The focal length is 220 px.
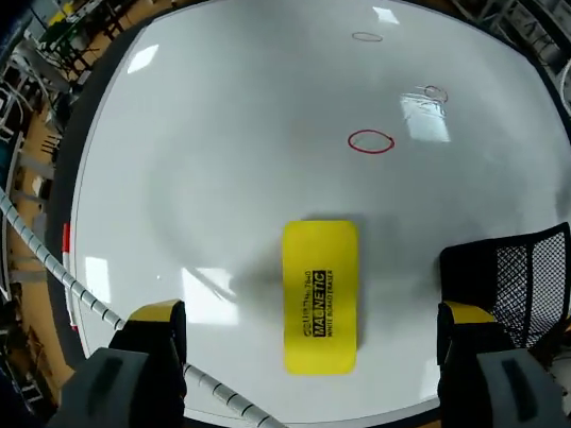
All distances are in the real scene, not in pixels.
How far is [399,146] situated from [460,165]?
0.072 meters

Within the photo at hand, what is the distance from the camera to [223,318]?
0.163 metres

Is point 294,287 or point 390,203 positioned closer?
point 294,287

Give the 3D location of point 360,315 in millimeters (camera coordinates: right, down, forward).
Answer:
(57, 80, 155)

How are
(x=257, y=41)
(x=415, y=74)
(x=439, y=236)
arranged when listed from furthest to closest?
(x=257, y=41)
(x=415, y=74)
(x=439, y=236)

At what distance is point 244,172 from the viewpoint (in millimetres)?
180

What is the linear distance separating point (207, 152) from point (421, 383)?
11.58 inches

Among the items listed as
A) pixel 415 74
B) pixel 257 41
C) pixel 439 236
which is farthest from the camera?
pixel 257 41

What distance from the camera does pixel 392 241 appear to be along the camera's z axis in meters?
0.162

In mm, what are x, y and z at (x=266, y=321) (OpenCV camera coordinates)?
(-17, 83, 160)

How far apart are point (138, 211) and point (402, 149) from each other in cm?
25.2

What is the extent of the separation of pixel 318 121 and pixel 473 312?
18.0 cm

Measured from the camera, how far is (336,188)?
0.172 m

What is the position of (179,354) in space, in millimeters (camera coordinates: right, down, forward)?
(-43, 54, 68)

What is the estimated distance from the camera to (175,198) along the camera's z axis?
0.598 ft

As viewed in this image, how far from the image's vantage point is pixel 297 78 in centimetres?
19.3

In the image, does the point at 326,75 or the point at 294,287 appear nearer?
the point at 294,287

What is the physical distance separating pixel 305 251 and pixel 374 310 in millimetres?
78

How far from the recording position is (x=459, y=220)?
0.158 meters

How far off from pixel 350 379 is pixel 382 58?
32.6 centimetres

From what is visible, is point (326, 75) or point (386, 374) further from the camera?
point (326, 75)

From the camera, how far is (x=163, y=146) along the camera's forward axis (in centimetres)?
19.3

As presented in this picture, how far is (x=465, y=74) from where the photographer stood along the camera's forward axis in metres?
0.183
